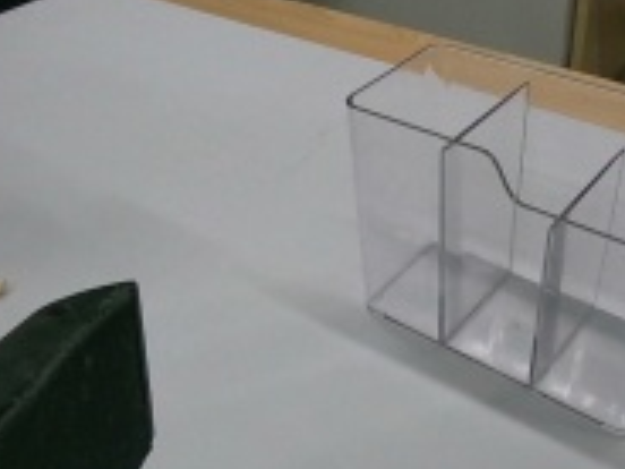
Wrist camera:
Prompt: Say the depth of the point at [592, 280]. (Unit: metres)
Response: 0.224

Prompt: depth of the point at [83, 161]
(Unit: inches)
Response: 17.6

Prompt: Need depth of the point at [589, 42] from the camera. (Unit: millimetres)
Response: 1523

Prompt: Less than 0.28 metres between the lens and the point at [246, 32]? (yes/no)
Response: no

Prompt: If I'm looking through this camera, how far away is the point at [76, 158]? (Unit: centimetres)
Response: 45.1

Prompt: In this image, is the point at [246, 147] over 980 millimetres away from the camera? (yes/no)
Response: no

